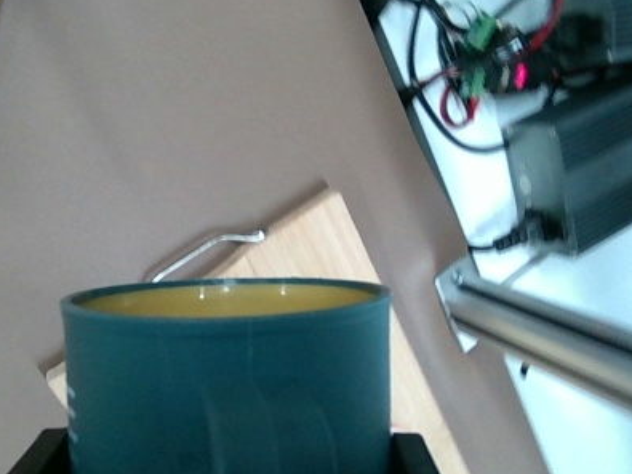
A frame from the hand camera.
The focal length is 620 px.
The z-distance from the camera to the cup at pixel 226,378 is 4.2 inches.
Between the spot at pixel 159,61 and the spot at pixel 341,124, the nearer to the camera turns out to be the spot at pixel 159,61.
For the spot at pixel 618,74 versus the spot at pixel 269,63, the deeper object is the spot at pixel 618,74.
